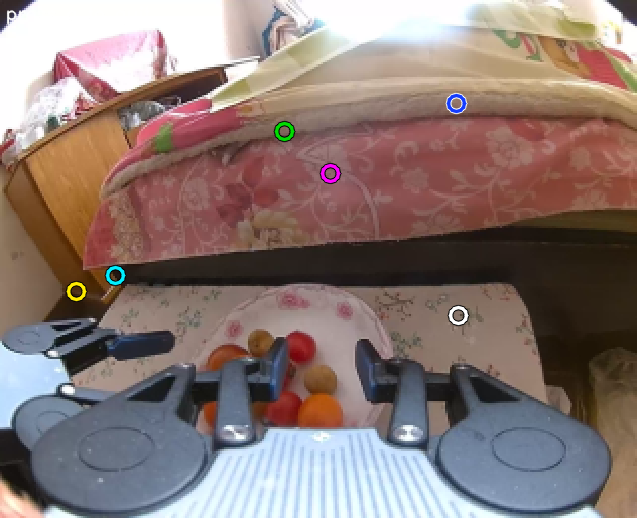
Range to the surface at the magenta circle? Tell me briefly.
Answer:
Looks like 25.6 cm.
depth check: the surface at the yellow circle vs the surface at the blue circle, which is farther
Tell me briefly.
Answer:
That would be the surface at the yellow circle.
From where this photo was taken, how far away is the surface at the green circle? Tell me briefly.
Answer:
The surface at the green circle sits about 25.2 cm away.
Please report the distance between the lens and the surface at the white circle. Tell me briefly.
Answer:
Around 24.7 cm.
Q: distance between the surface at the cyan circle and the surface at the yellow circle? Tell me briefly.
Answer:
About 62.8 cm, straight-line.
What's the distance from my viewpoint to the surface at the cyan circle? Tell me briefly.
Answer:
The camera is 44.9 cm from the surface at the cyan circle.
